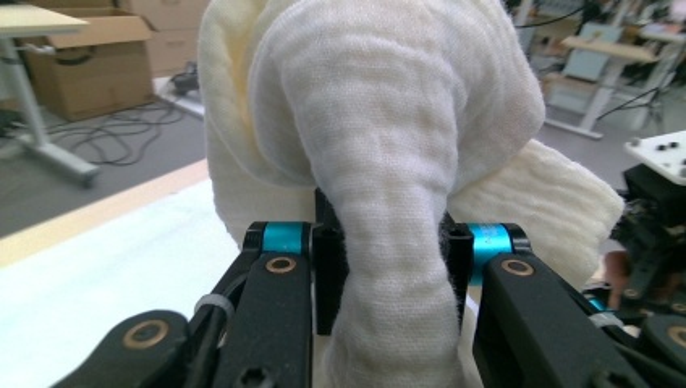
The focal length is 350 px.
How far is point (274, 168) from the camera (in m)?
0.105
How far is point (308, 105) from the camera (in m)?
0.075
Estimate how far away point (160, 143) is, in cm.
189.9
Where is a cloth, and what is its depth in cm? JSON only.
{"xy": [372, 101], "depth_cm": 7.2}
